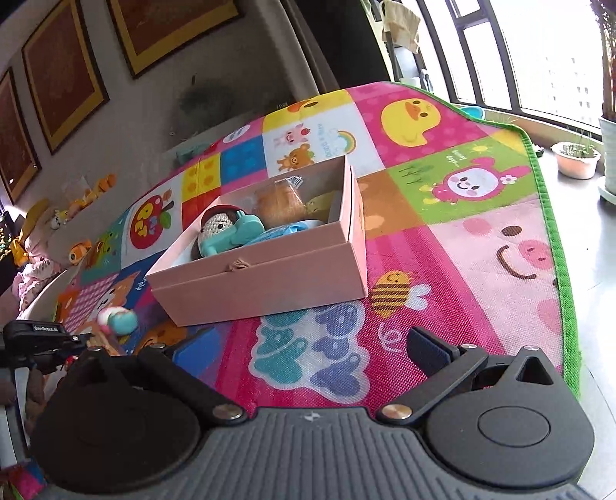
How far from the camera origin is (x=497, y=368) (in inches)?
2.80

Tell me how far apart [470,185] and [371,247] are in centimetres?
16.9

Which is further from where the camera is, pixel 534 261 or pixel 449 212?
pixel 449 212

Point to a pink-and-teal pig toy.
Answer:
(118, 319)

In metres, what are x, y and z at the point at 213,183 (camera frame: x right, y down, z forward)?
(-0.201, -0.154, 0.538)

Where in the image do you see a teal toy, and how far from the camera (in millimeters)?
[239, 234], 276 millimeters

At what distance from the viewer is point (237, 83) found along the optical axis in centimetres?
117.2

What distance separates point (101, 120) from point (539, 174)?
1968mm

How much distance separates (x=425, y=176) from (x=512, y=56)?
2451mm

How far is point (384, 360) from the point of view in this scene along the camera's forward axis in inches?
6.57

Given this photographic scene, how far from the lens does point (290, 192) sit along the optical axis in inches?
12.69

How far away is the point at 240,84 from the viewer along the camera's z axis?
1.18 meters

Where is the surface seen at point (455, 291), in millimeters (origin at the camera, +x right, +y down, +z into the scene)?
(104, 23, 191)

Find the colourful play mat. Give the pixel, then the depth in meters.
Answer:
[462, 246], 0.232 meters

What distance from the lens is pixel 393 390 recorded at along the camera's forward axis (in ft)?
0.48

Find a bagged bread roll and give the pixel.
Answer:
(280,200)

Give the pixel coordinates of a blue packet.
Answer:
(277,234)

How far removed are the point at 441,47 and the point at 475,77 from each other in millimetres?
748

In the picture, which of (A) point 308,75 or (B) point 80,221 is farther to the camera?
(B) point 80,221

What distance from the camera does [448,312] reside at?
0.18 metres

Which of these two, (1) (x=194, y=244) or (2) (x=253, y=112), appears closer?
(1) (x=194, y=244)

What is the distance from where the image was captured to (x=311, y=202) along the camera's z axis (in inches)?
14.06

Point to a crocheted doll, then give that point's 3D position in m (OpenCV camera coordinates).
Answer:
(216,227), at (-0.106, -0.036, 0.301)
